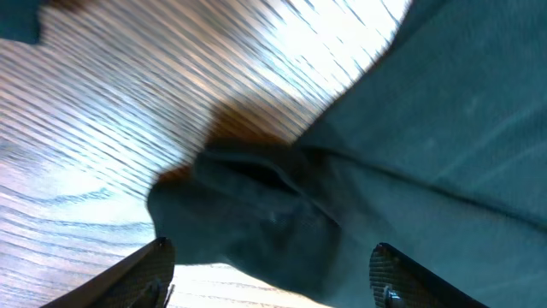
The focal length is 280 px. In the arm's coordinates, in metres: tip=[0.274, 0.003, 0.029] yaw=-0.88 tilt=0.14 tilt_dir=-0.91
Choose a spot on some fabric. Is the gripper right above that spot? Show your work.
Fabric: at (413, 171)
Spot straight below the gripper: (267, 226)
Error right in the image ≈ 0.071 m
Error up in the image ≈ 0.009 m
Image right, in the arm's axes = (cos(yaw), sin(yaw)) = (cos(-0.88), sin(-0.88)) = (0.637, -0.771)
Image up, in the arm's axes = (-sin(yaw), cos(yaw)) = (0.771, 0.637)
Move = error right × image right + error up × image up = 0.071 × (0.637, -0.771) + 0.009 × (0.771, 0.637) = (0.052, -0.049) m
Target = tip + move = (0.274, 0.003) + (0.052, -0.049) = (0.326, -0.046) m
Distance to move = √(0.052² + (-0.049)²) = 0.071 m
Lined up (within 0.02 m)? 0.071 ≥ 0.02, so no
